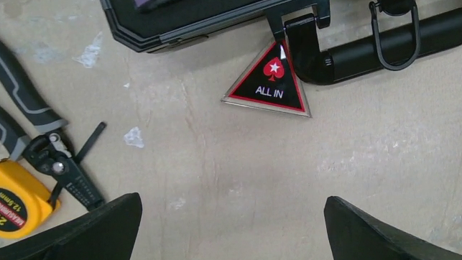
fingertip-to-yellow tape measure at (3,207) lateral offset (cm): left by 19.1
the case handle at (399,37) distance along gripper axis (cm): 10.8
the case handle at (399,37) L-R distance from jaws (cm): right by 10.6
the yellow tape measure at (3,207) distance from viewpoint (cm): 25.0
